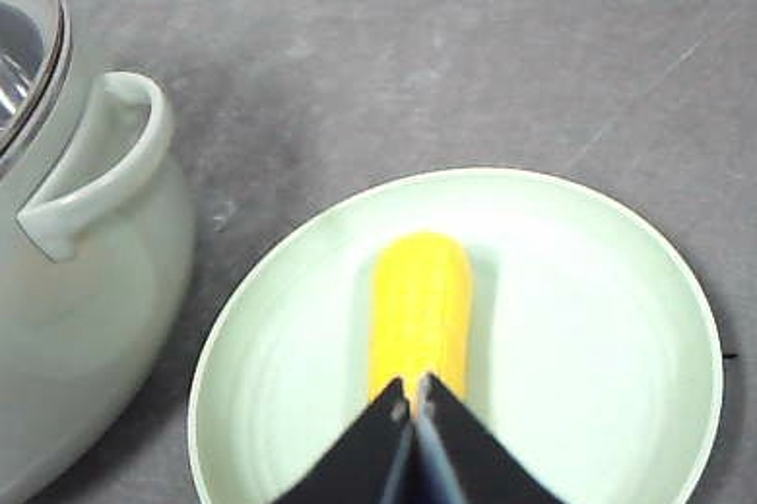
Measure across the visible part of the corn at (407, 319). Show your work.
True size ≈ 3.6 cm
Edges: (373, 318), (466, 322)
Size in the image = √((466 - 373)² + (322 - 318)²) = 93 px
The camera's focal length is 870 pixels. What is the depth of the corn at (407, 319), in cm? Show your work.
Depth = focal length · true size / size in the image = 870 · 3.6 / 93 = 33.7 cm
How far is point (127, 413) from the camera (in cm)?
37.7
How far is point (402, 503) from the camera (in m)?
0.110
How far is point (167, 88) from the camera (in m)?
0.528
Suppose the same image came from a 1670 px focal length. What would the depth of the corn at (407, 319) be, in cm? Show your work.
Depth = focal length · true size / size in the image = 1670 · 3.6 / 93 = 64.6 cm
